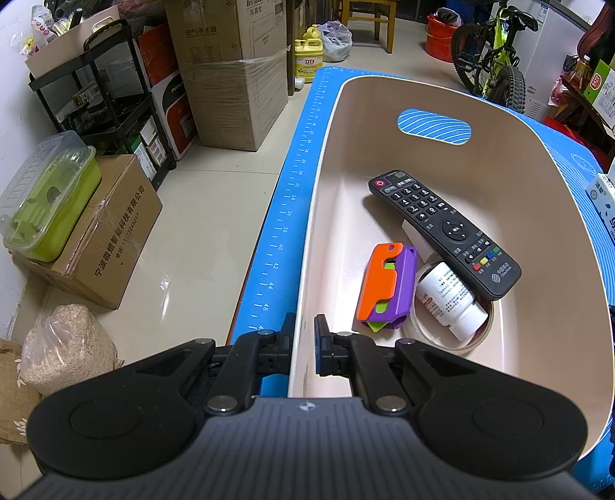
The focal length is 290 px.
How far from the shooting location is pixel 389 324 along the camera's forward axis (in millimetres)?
208

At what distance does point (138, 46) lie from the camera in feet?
1.820

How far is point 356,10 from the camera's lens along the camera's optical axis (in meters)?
1.673

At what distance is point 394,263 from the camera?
220 mm

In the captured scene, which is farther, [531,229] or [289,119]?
[289,119]

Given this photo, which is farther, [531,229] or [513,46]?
[513,46]

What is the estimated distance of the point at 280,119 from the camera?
109.4cm

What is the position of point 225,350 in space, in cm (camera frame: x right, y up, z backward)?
(-2.8, -3.4, -9.0)

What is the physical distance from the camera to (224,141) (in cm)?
97.6

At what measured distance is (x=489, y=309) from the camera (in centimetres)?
19.8

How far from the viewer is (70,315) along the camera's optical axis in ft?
1.707

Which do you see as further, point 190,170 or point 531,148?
point 190,170

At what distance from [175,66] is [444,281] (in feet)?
3.241

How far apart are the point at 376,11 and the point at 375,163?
6.844 ft

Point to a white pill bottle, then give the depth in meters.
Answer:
[450,300], 0.197 meters

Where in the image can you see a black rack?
(108, 100)

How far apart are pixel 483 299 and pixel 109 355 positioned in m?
0.769

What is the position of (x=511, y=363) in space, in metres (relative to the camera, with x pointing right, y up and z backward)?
(0.178, -0.099, -0.191)

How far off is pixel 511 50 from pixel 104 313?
1.571 metres

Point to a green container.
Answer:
(50, 200)

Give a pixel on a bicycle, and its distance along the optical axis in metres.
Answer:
(496, 54), 0.670 metres

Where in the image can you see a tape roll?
[434,342]

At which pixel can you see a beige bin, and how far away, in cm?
(384, 89), 22.6 cm
